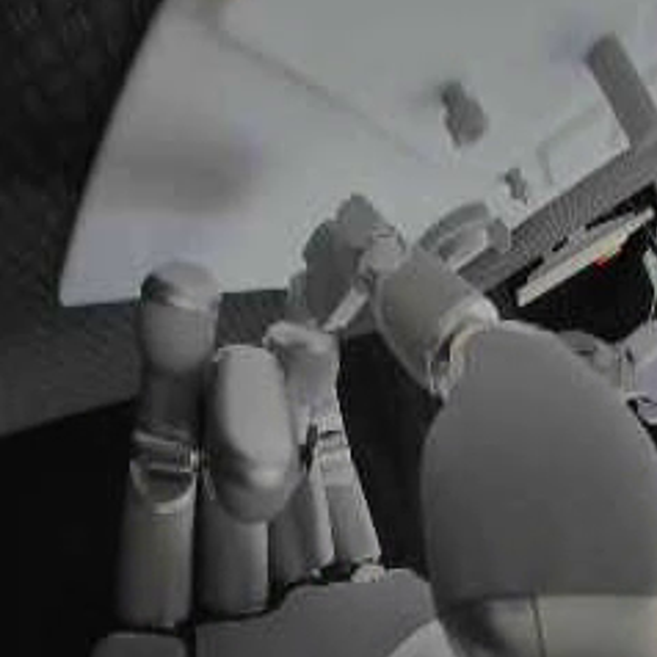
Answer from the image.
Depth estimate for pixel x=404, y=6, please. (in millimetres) About 74 millimetres.
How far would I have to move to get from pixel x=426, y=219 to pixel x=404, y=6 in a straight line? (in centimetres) They're about 17.2 centimetres apart.
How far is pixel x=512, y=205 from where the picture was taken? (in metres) That's 0.296 metres.
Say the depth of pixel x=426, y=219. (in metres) It's 0.240 metres away.
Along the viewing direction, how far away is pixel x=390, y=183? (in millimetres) Roughly 177 millimetres from the viewpoint.
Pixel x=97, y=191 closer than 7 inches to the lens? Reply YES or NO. YES.
